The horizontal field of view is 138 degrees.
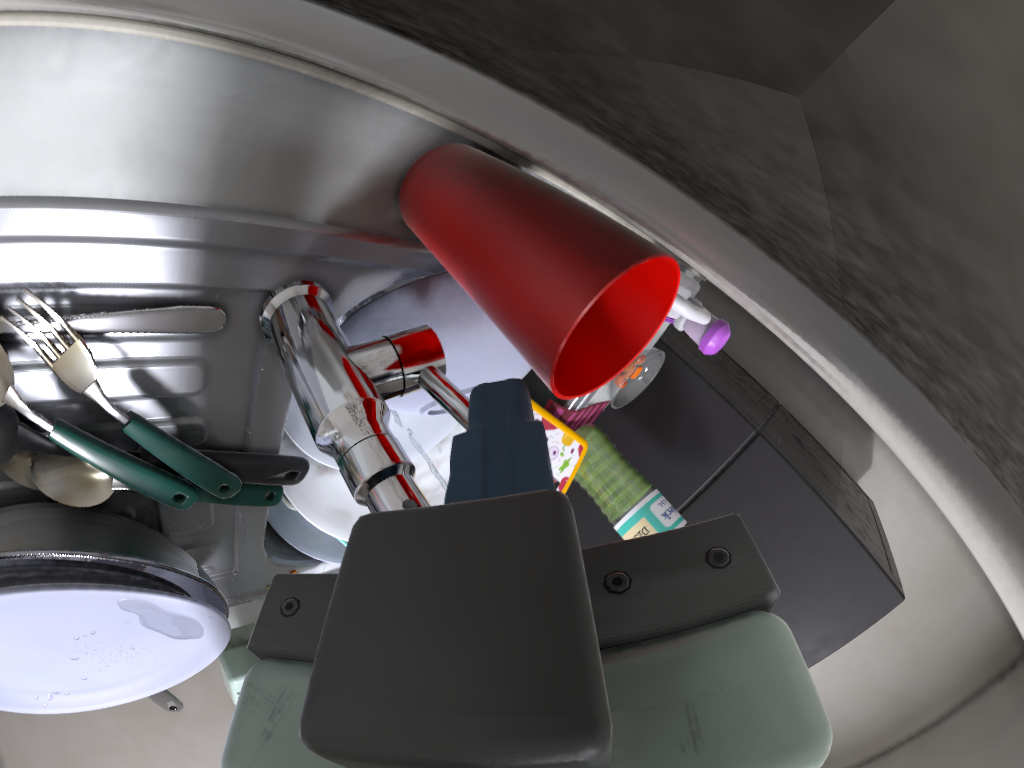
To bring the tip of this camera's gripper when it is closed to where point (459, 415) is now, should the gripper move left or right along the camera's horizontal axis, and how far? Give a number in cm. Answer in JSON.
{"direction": "left", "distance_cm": 1.9}

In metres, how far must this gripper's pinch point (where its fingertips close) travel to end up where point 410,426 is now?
0.280

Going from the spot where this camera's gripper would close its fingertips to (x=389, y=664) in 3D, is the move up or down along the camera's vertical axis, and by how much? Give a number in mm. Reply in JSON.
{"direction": "down", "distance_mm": 18}

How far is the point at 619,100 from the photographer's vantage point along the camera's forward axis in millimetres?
333

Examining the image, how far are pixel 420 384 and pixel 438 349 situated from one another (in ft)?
0.061

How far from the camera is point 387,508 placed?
139 millimetres

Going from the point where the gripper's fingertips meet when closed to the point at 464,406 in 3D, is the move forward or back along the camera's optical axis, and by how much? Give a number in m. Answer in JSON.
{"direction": "forward", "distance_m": 0.019}

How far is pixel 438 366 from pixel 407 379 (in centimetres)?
1.7

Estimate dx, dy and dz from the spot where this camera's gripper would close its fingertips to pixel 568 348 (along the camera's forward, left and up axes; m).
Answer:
(0.030, -0.028, 0.026)

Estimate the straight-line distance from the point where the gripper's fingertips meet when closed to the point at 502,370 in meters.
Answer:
0.120

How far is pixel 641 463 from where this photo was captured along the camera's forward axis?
28.03 inches

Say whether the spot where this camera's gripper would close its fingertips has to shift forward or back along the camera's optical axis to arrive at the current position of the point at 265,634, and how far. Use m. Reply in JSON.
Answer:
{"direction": "back", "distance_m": 0.097}

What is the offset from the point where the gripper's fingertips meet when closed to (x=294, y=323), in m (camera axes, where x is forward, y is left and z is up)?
(0.021, 0.099, 0.039)

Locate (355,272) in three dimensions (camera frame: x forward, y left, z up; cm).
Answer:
(21.4, 8.5, 6.0)

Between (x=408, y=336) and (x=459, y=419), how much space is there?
48 mm

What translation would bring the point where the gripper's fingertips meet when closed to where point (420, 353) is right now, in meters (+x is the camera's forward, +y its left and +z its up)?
(0.033, 0.039, 0.024)

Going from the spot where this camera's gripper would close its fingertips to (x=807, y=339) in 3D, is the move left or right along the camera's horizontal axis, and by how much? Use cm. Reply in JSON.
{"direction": "right", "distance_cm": 4.2}

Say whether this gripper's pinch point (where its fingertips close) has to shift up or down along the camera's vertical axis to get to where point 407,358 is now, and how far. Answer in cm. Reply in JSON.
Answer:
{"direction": "up", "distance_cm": 2.2}

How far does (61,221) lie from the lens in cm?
8.7

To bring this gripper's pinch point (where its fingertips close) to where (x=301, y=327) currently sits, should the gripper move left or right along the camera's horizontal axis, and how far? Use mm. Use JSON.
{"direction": "left", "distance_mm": 94}
